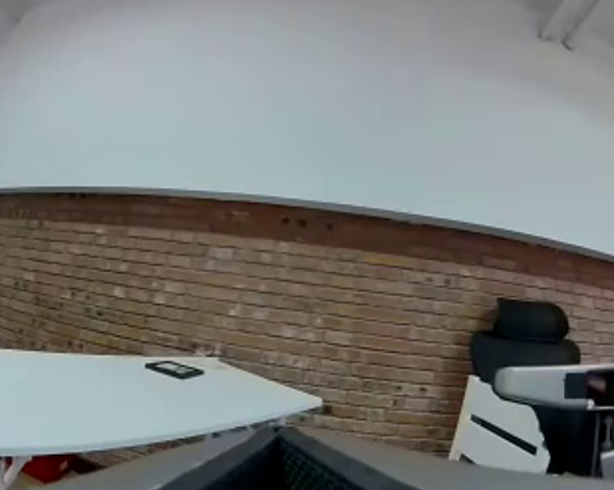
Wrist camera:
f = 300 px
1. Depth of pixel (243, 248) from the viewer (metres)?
The camera is separated from pixel (243, 248) by 1.27 metres.
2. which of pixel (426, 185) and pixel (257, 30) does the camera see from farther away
Seen from the camera, of pixel (426, 185) and pixel (257, 30) the further one is pixel (257, 30).
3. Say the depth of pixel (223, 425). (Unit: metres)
The range from the camera to pixel (223, 425) is 0.52 metres.
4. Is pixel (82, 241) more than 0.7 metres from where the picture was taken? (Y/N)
Y
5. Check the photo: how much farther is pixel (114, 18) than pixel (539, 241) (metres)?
Along the viewing axis, pixel (114, 18) lies beyond pixel (539, 241) by 0.26 metres.
